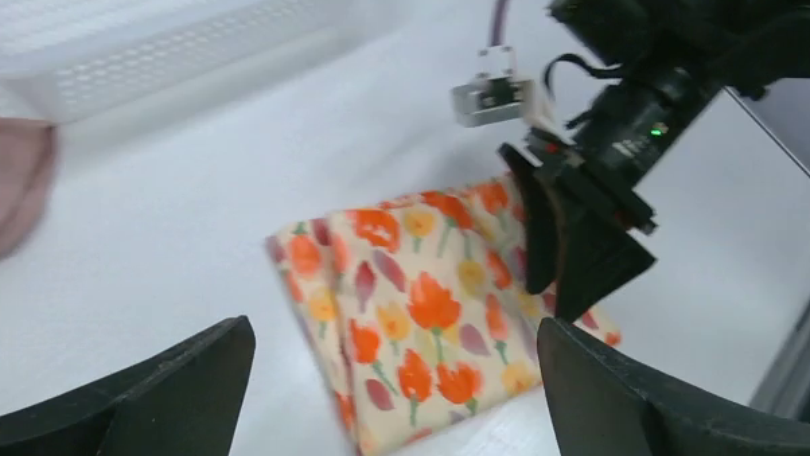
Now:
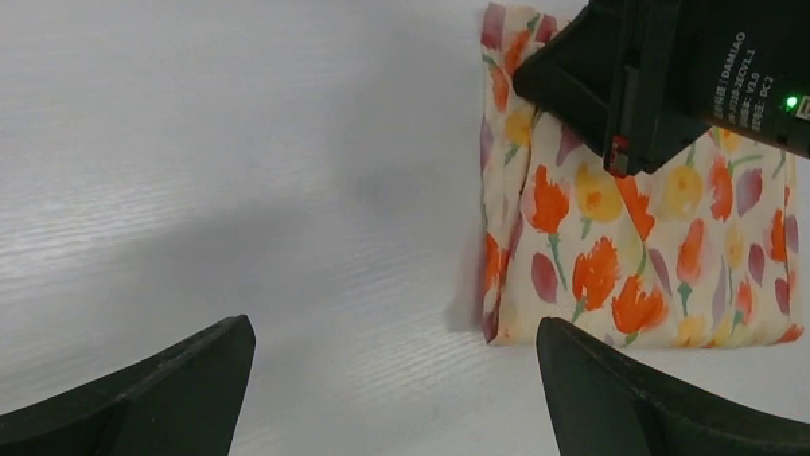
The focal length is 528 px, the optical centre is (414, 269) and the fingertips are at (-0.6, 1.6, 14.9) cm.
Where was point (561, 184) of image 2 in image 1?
[369, 324]
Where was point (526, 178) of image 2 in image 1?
[343, 334]
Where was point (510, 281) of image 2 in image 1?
[358, 411]
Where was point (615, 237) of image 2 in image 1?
[414, 345]
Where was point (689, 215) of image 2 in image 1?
[481, 292]
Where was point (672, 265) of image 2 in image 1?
[485, 331]
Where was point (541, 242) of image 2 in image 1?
[368, 371]
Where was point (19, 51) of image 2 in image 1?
out of view
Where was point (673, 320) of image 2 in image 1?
[493, 376]
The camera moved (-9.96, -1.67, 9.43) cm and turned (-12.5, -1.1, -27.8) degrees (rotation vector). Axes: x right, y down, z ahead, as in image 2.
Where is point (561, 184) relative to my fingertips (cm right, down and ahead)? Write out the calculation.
Match in image 1: (369, 324)
Lens distortion: small
With the camera's turn undone = (369, 324) rotated by (12.5, 1.1, 27.8) degrees = (386, 188)
Parallax in x = 386 - 561 = -175 px
Pixels from centre = 386 - 414 = -28 px
Depth = (focal length * move right - pixels from centre * move ahead) / parallax = (528 * (-9.96) - (-28) * 9.43) / (-175) = (-5258.88 - (-264.04)) / (-175) = -4994.84 / (-175) = 28.5 cm
Right of the camera = (x - centre x) * depth / focal length = (561 - 414) * 28.5 / 528 = 7.9 cm
Down from the camera = (y - centre y) * depth / focal length = (184 - 269) * 28.5 / 528 = -4.6 cm
Offset = (right, down, depth) - fingertips = (7.9, -4.6, 28.5) - (-0.6, 1.6, 14.9) = (8.5, -6.2, 13.6) cm
Is that point where the fingertips would close? no
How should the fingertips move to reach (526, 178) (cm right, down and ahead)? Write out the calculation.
Match in image 1: (343, 334)
Lens distortion: small
With the camera's turn undone = (343, 334) rotated by (12.5, 1.1, 27.8) degrees = (358, 184)
Parallax in x = 358 - 526 = -168 px
Pixels from centre = 358 - 414 = -56 px
Depth = (focal length * move right - pixels from centre * move ahead) / parallax = (528 * (-9.96) - (-56) * 9.43) / (-168) = (-5258.88 - (-528.08)) / (-168) = -4730.8 / (-168) = 28.2 cm
Right of the camera = (x - centre x) * depth / focal length = (526 - 414) * 28.2 / 528 = 6.0 cm
Down from the camera = (y - centre y) * depth / focal length = (178 - 269) * 28.2 / 528 = -4.9 cm
Offset = (right, down, depth) - fingertips = (6.0, -4.9, 28.2) - (-0.6, 1.6, 14.9) = (6.6, -6.5, 13.3) cm
Is that point where the fingertips would close? no
